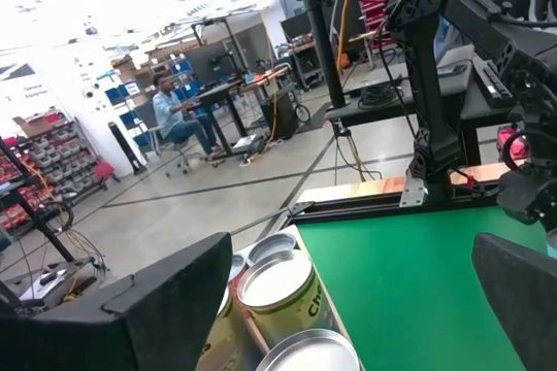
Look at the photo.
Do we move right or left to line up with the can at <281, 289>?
left
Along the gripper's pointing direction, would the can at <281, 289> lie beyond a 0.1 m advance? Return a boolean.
true
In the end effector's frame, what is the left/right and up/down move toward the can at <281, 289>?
left: 0.045 m and down: 0.111 m
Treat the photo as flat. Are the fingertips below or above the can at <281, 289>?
above
